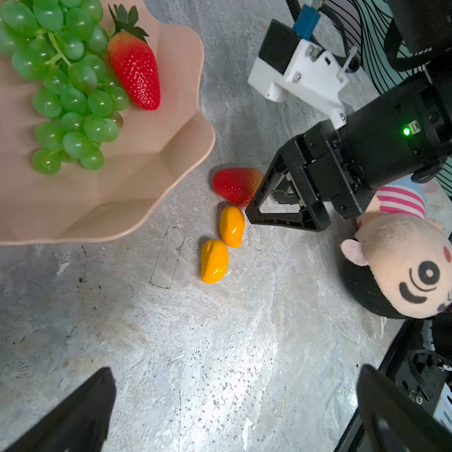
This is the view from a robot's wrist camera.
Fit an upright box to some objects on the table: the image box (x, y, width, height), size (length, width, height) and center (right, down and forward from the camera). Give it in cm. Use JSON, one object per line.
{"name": "small yellow mango", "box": [201, 239, 28, 45], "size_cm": [3.3, 2.2, 2.1], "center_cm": [-1.3, 3.2, 24.0]}

